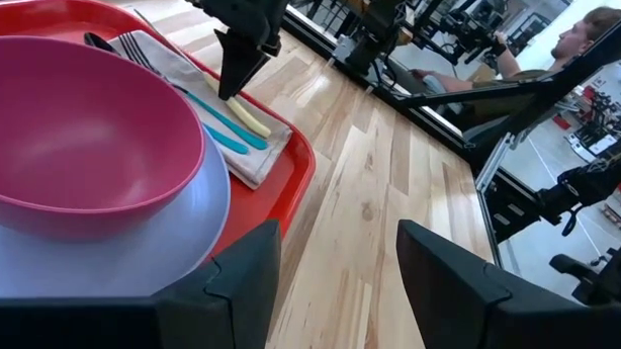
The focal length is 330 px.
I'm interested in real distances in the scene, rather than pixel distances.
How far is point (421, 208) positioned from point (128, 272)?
16.71 inches

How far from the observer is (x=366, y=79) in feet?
2.39

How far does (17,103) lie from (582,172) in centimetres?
95.7

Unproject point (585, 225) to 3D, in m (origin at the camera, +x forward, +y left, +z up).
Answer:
(3.559, -3.049, -0.561)

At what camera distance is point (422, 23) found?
1722 mm

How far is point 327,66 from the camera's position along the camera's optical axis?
717 mm

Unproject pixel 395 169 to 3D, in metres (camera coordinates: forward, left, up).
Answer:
(0.565, -0.148, 0.009)

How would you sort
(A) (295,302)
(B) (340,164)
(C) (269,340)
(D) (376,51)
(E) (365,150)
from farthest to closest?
(D) (376,51) > (E) (365,150) > (B) (340,164) > (A) (295,302) > (C) (269,340)

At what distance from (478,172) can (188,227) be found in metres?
0.69

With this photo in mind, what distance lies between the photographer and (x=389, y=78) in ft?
2.55

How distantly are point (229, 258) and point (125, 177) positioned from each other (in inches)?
9.12

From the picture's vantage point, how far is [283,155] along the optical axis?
0.42m

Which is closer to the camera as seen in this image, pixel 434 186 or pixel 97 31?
pixel 97 31

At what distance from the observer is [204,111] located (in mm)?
389

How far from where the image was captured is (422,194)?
0.56 meters

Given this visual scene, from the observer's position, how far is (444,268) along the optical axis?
0.07 m

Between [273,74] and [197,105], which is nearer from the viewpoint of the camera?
[197,105]

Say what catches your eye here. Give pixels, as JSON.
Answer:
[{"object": "person", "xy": [595, 35]}]
